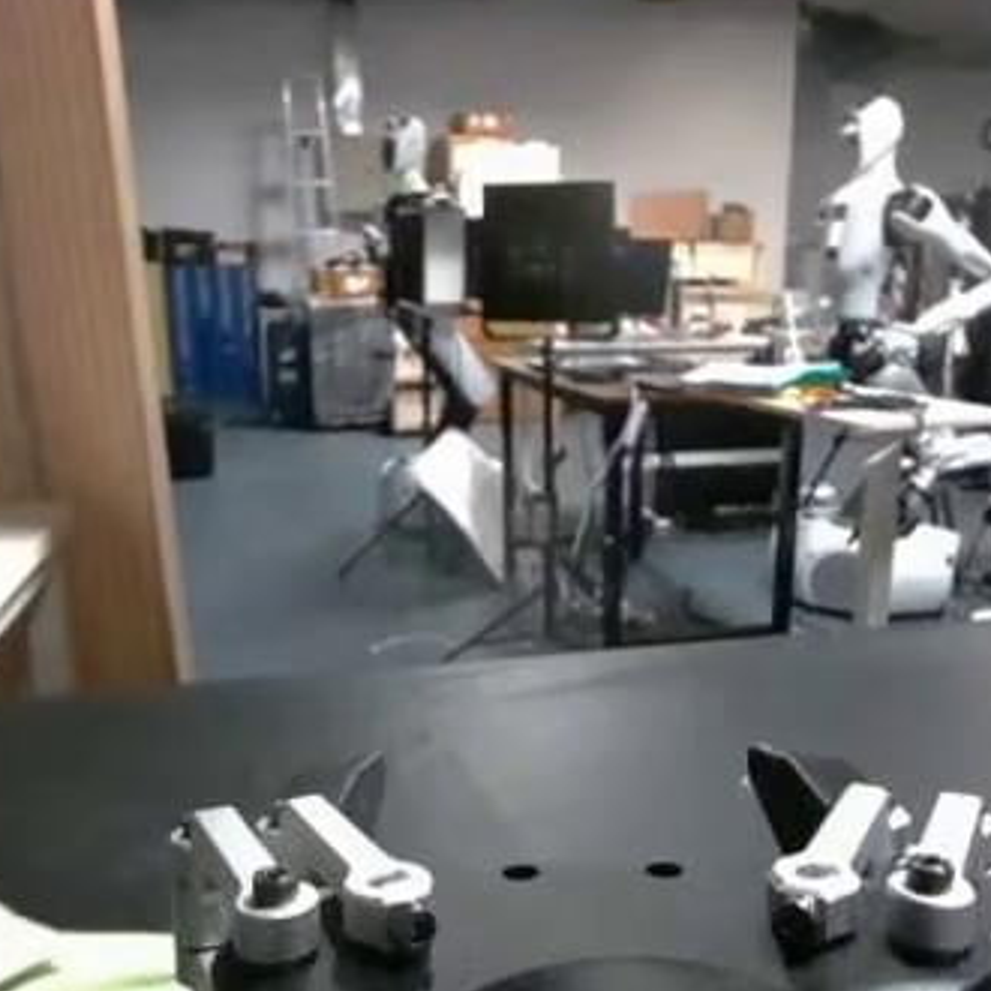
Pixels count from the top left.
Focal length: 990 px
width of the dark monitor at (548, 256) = 0.3 m
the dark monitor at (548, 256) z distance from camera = 2.3 m
